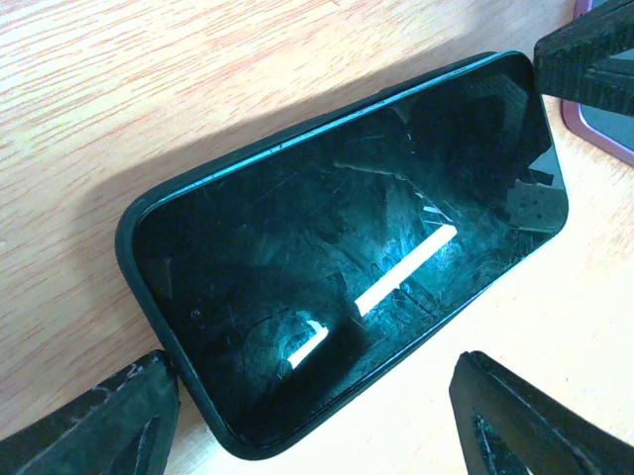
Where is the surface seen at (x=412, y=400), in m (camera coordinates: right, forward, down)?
(0.036, 0.140, 0.060)

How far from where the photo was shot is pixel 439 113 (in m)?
0.127

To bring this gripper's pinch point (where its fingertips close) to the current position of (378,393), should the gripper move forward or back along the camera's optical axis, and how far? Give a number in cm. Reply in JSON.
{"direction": "forward", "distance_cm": 3.8}

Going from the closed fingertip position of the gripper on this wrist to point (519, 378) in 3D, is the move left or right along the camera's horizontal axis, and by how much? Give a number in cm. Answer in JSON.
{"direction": "right", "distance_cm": 3.9}

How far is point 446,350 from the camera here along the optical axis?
0.147 meters

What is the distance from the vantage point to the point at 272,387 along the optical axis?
103mm

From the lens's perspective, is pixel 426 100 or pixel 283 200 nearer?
pixel 283 200

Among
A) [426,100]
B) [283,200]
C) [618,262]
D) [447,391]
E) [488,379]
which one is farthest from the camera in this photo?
[618,262]

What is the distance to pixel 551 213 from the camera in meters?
0.153

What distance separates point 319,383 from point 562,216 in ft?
0.398

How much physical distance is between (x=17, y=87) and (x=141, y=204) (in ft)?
0.123

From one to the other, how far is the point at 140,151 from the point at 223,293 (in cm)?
4.2

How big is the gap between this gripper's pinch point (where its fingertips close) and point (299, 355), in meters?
0.011

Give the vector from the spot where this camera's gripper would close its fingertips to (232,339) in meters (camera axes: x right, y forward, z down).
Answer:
(-0.021, 0.003, -0.007)

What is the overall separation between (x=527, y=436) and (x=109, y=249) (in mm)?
95

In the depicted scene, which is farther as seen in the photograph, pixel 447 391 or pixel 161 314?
pixel 447 391

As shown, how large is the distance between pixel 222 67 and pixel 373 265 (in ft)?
0.234

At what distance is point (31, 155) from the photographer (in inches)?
3.45

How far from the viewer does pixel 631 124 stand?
7.54 inches

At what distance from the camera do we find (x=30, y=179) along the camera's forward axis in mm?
88

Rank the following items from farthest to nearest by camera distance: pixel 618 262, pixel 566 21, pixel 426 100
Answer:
pixel 618 262
pixel 566 21
pixel 426 100

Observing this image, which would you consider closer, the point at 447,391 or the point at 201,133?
the point at 201,133

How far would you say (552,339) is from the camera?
0.582 ft

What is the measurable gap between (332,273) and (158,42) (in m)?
0.077

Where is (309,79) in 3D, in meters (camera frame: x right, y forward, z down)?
(-0.001, 0.120, -0.048)

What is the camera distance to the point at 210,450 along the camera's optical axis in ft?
0.350

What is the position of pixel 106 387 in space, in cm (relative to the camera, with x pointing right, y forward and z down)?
(-3.8, 7.0, 2.8)
